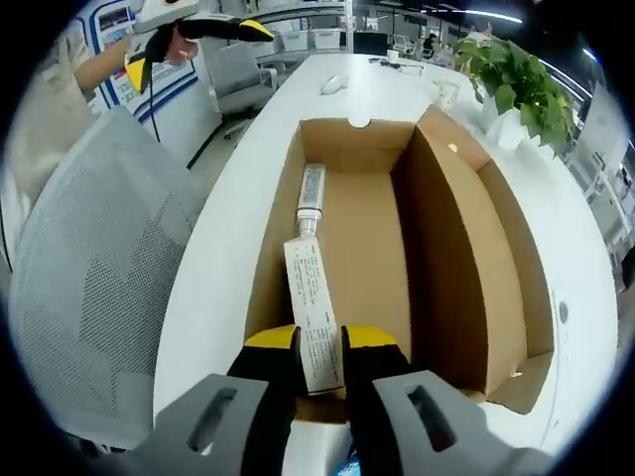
<question>How far would I have to move to get from pixel (455,223) to pixel (274,131) in a straight line, in cm?</question>
<answer>38.6cm.</answer>
<question>How far off is pixel (227,257) from whoever took this picture, in cm?</question>
<answer>23.9cm.</answer>
<question>Which is the closer of the two, pixel (375,114) or pixel (460,293)?</question>
<answer>Pixel (460,293).</answer>
<question>Which of these is closer to the viewer: pixel (455,223) or pixel (311,120)?</question>
<answer>Pixel (455,223).</answer>
<question>What depth does the camera see pixel (414,313) at, in cm?</question>
<answer>18.4cm.</answer>
<question>Depth estimate for pixel (274,131), please. I need it in cm.</question>
<answer>39.7cm.</answer>
